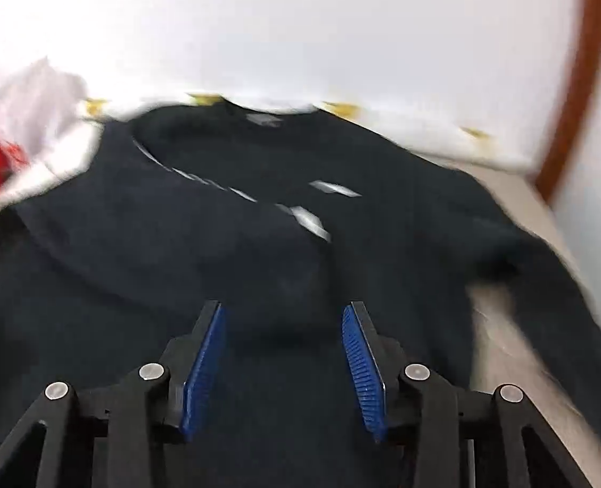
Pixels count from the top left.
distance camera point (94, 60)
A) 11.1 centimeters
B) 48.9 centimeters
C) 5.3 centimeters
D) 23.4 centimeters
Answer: B)
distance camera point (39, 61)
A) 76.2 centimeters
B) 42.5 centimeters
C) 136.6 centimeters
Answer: B)
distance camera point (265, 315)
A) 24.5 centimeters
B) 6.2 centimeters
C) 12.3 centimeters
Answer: A)
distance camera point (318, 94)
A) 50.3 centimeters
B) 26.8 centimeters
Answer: A)
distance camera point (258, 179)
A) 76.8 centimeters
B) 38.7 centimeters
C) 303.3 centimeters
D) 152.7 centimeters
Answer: B)
